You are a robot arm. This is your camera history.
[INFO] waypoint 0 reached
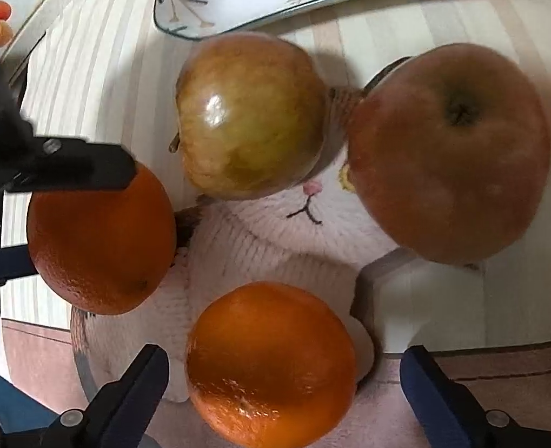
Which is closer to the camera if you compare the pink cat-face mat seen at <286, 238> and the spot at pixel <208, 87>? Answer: The spot at pixel <208, 87>
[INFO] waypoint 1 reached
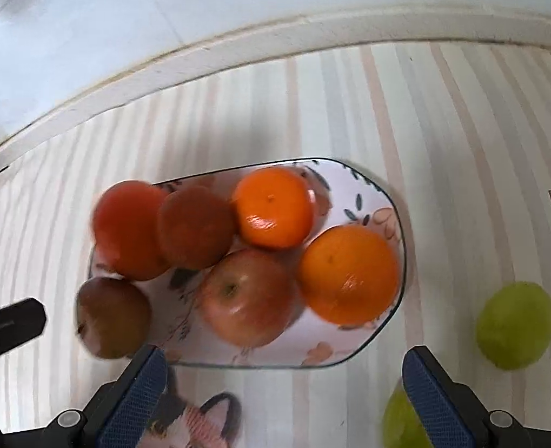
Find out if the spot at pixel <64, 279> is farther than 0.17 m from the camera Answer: Yes
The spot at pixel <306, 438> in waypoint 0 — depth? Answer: About 0.090 m
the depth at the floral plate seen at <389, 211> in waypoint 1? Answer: About 0.231 m
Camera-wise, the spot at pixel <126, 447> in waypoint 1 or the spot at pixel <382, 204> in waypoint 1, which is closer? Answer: The spot at pixel <126, 447> in waypoint 1
